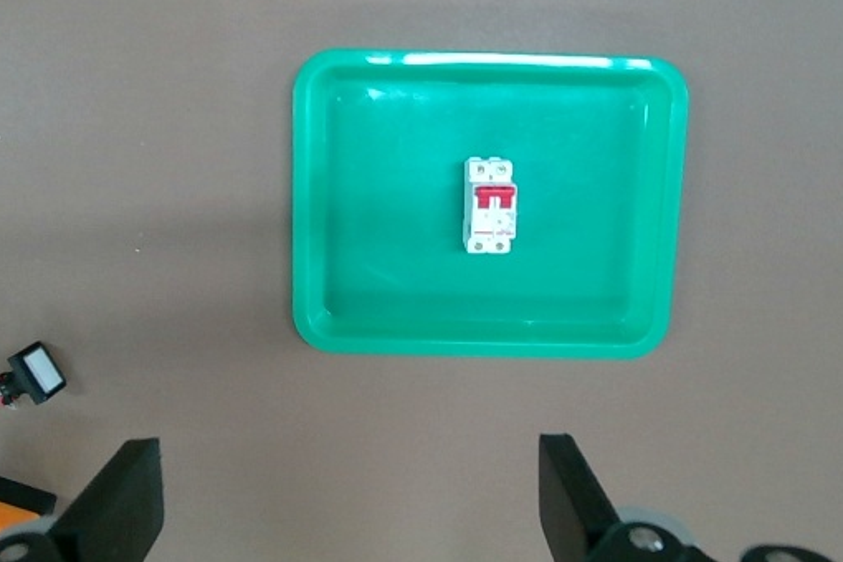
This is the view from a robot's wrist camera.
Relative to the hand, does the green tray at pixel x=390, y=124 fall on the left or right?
Aligning the TCP with the green tray requires a shift to the right.
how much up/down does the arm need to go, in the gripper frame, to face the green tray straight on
The up/down offset of the green tray from the tool axis, in the gripper's own frame, is 9.1 centimetres up.
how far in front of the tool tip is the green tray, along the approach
Depth-wise, along the approach, the green tray lies in front of the fingers by 41.5 centimetres.
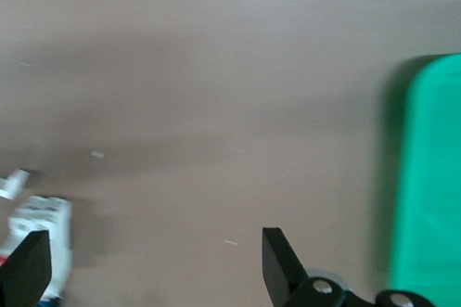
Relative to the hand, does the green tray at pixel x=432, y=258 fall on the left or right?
Aligning the TCP with the green tray requires a shift to the right.
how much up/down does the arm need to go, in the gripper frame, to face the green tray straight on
The up/down offset of the green tray from the tool axis, in the gripper's own frame, is 11.7 centimetres down.
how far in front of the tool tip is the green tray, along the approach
Depth-wise, along the approach, the green tray lies in front of the fingers by 18.0 centimetres.
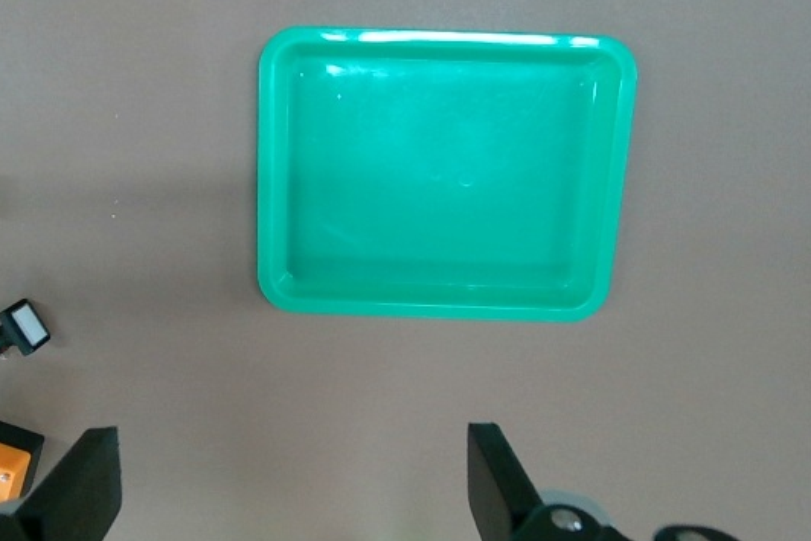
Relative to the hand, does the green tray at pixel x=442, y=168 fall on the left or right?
Aligning the TCP with the green tray requires a shift to the right.
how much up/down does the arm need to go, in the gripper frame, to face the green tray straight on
The up/down offset of the green tray from the tool axis, in the gripper's own frame, is 6.2 centimetres up.
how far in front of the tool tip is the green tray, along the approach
Depth-wise, along the approach, the green tray lies in front of the fingers by 40.5 centimetres.
